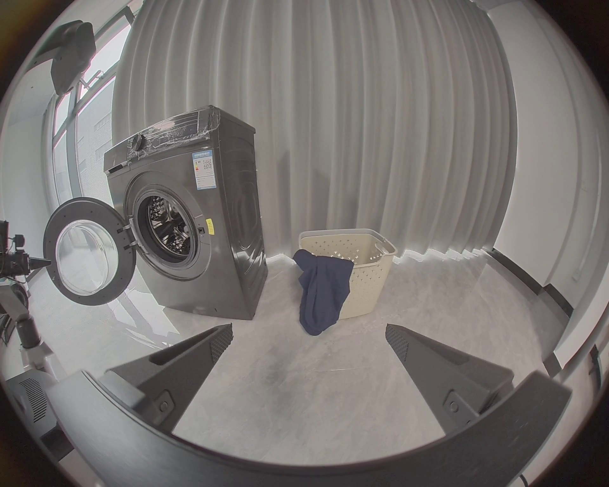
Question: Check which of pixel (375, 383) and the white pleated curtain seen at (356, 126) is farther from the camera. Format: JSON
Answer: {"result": "white pleated curtain seen at (356, 126)"}

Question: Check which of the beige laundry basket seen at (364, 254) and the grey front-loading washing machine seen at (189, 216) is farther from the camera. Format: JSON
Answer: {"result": "beige laundry basket"}

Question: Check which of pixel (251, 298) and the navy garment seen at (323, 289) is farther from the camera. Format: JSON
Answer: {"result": "pixel (251, 298)"}

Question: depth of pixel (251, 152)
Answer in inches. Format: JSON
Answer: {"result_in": 26.1}

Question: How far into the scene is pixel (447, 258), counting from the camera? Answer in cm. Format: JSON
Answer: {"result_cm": 115.9}

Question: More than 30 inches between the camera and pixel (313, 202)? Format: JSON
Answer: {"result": true}

